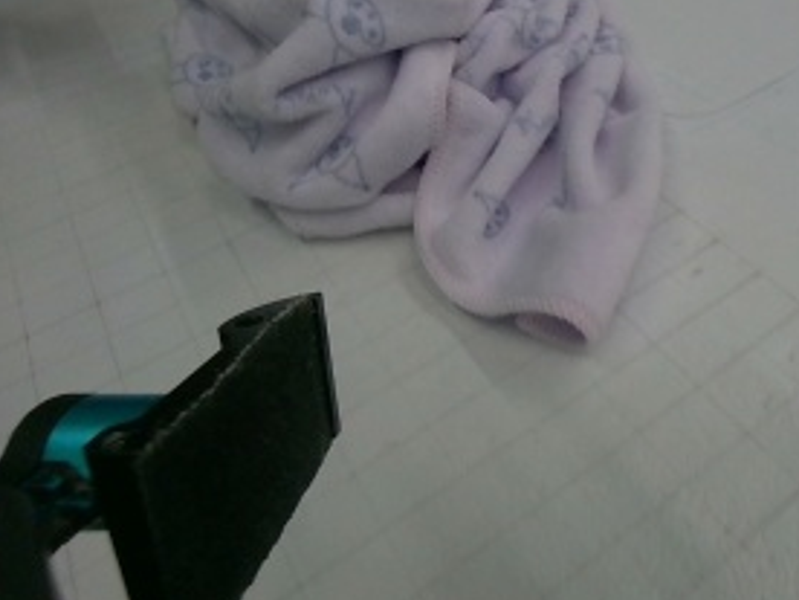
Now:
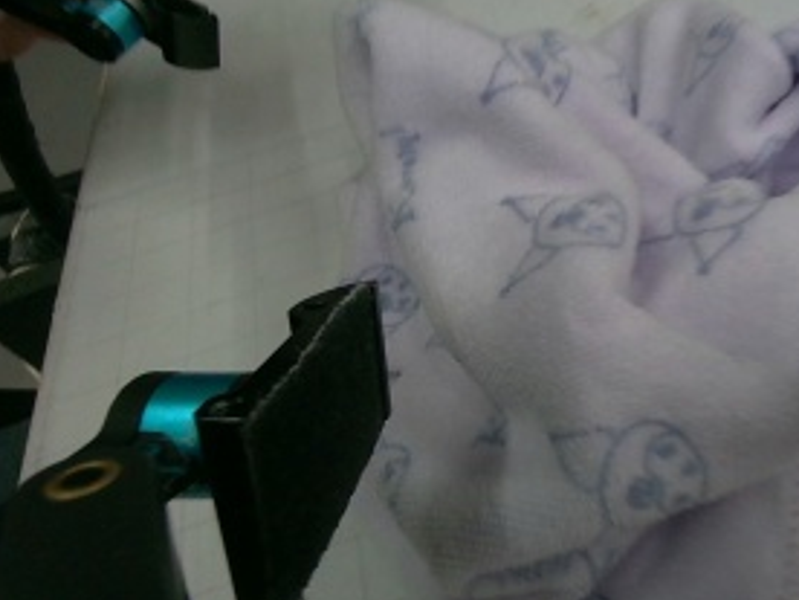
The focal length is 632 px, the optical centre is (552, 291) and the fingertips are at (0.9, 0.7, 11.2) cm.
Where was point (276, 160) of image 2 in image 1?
[94, 62]
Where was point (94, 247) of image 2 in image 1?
out of view
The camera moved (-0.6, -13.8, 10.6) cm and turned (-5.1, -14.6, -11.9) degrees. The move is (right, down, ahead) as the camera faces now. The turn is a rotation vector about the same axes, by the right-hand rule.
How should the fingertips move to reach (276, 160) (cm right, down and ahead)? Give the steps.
In image 1: (94, 62)
Lens distortion: small
With the camera's turn undone = (94, 62) rotated by (5.1, 14.6, 11.9) degrees = (346, -37)
Disparity in y = -37 - 160 = -197 px
Pixels from centre = -37 - 291 = -328 px
Depth = (focal length * move down - pixels from centre * move ahead) / disparity = (632 * (-13.8) - (-328) * 10.6) / (-197) = (-8721.6 - (-3476.8)) / (-197) = -5244.8 / (-197) = 26.6 cm
Right of the camera = (x - centre x) * depth / focal length = (276 - 552) * 26.6 / 632 = -11.6 cm
Down from the camera = (y - centre y) * depth / focal length = (160 - 291) * 26.6 / 632 = -5.5 cm
Offset = (right, down, depth) - fingertips = (-11.6, -5.5, 26.6) - (0.9, 0.7, 11.2) = (-12.5, -6.2, 15.4) cm
Between the fingers? no
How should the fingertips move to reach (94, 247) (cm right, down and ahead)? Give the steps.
In image 1: out of view, so can't triangulate
Depth by eye ~ 24.3 cm
Right of the camera ~ -17.8 cm
Down from the camera ~ -1.7 cm
Offset = (right, down, depth) - fingertips = (-17.8, -1.7, 24.3) - (0.9, 0.7, 11.2) = (-18.7, -2.4, 13.1) cm
Between the fingers? no
